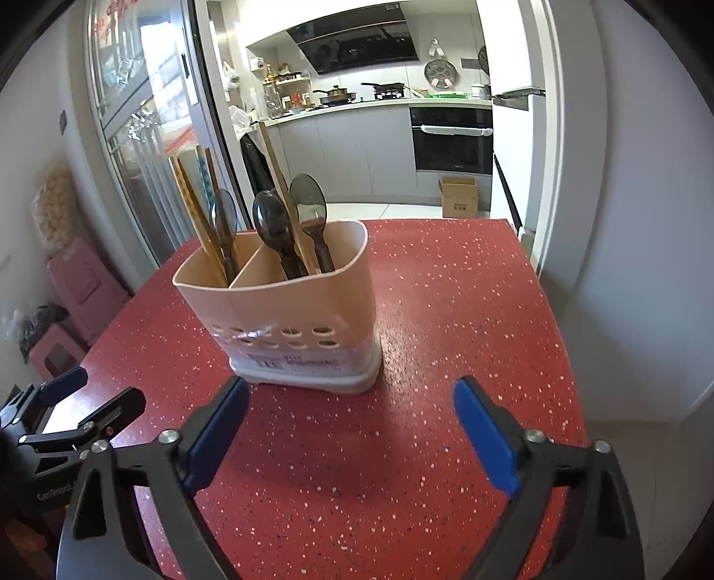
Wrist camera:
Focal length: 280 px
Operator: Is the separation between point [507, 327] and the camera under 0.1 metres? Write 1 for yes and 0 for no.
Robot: 0
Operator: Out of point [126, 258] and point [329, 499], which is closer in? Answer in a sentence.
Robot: The nearer one is point [329, 499].
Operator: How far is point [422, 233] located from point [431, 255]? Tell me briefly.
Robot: About 0.076 metres, straight-line.
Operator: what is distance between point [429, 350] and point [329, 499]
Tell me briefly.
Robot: Estimated: 0.168 metres.
